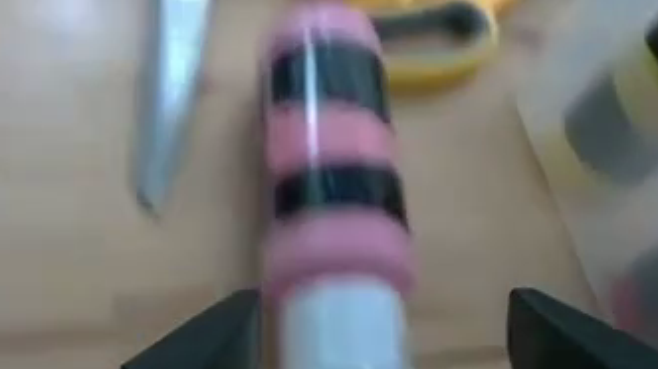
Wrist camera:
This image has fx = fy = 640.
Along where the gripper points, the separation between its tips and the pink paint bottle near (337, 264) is 0.6in.
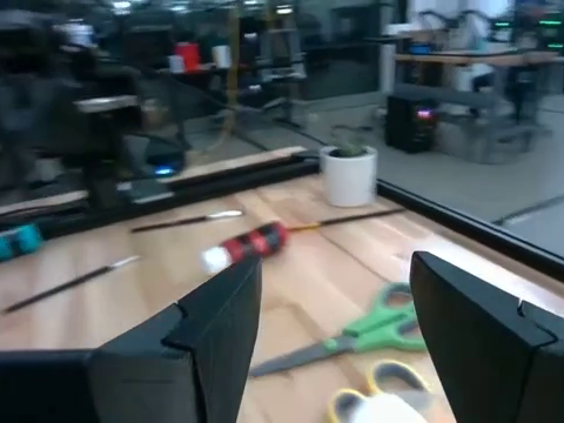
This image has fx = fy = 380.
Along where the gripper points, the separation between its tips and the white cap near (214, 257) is 10.3in.
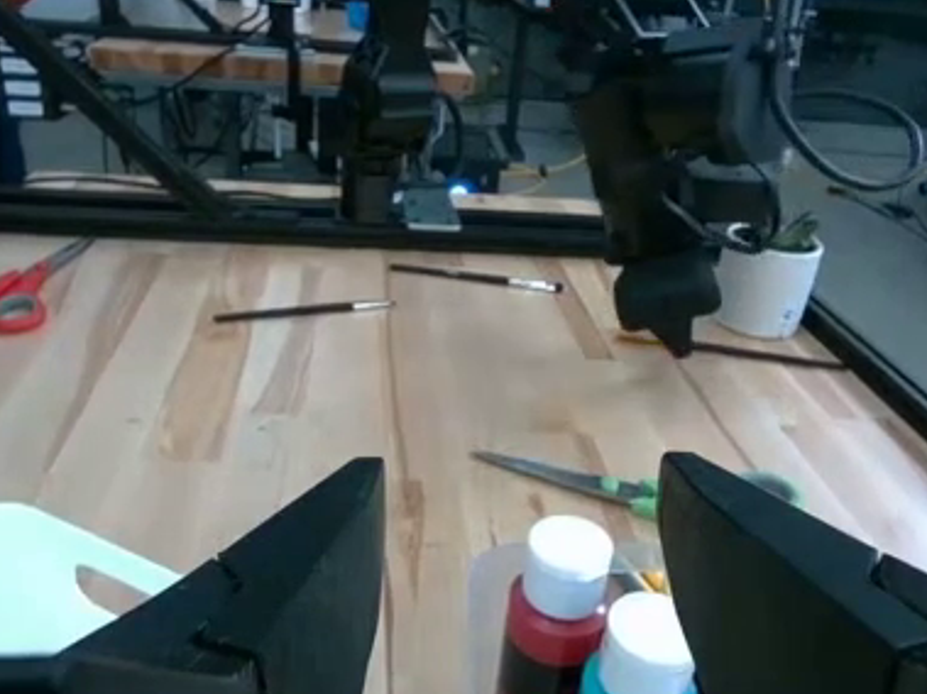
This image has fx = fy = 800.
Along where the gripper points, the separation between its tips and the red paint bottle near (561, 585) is 4.2in.
